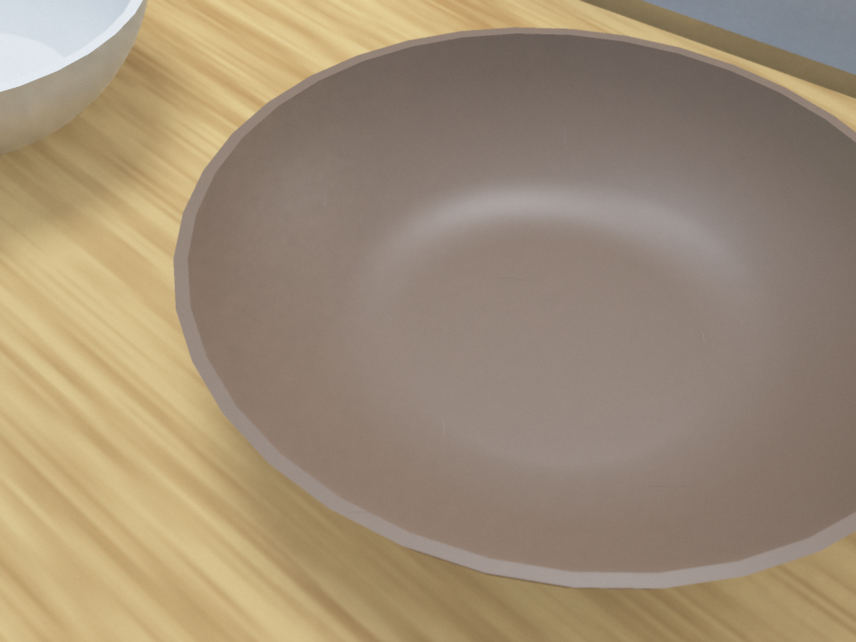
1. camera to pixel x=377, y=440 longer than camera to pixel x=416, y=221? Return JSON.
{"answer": false}
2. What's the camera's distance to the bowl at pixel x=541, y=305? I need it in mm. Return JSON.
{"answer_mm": 287}
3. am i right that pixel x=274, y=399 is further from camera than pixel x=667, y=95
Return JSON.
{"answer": false}
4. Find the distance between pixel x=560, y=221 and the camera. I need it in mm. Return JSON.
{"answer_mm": 309}
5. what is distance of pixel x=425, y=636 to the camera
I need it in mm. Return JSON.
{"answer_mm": 229}
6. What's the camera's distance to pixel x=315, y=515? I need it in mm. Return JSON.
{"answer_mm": 248}
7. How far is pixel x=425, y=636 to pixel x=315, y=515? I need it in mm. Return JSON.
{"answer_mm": 36}
